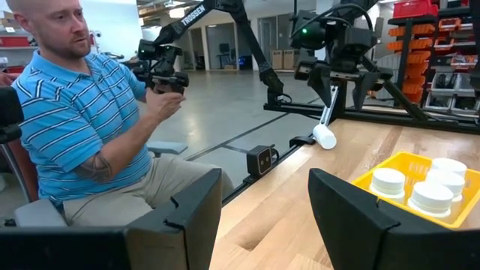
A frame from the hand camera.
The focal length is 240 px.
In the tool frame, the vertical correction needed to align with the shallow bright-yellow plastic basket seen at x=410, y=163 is 122 mm down.
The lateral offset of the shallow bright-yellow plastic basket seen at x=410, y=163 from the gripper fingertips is 261 mm right.
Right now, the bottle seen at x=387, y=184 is 256 mm from the gripper tips.
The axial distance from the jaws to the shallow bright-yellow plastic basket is 251 mm.
